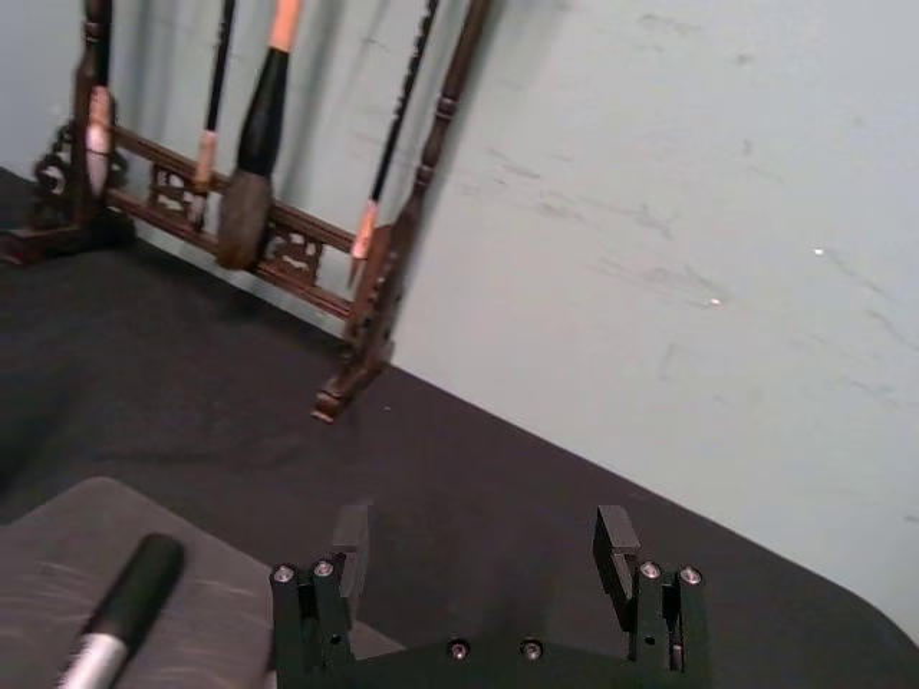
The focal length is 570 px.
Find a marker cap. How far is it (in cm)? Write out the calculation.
Pixel: (122, 610)
Edges: (112, 635), (171, 537)
Size in the image = √((171 − 112)² + (635 − 537)²) = 114 px
Real size ≈ 4.1 cm
Depth = focal length × real size ÷ size in the image = 570 × 4.1 ÷ 114 = 20.5 cm
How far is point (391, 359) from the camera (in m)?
0.457
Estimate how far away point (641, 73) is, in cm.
33.2
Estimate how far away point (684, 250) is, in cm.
35.8
